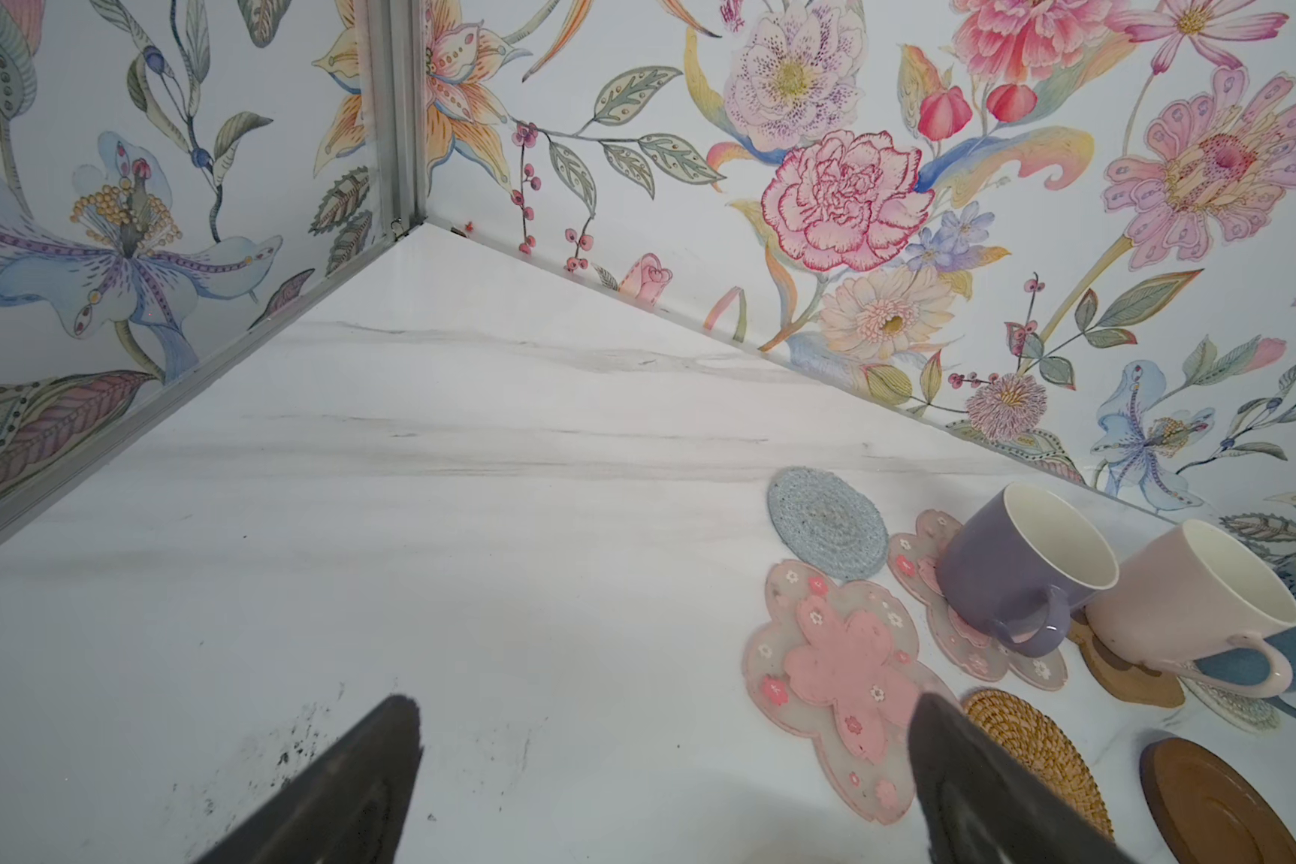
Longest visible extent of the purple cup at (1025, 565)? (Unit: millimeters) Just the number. 117
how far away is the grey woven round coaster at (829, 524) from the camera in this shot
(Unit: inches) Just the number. 16.7
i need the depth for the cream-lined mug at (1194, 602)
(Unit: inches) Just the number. 14.3
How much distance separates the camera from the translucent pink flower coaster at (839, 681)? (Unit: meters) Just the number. 0.335
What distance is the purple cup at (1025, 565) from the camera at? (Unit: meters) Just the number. 0.351
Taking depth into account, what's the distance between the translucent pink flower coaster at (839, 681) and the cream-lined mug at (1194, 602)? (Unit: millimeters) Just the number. 271
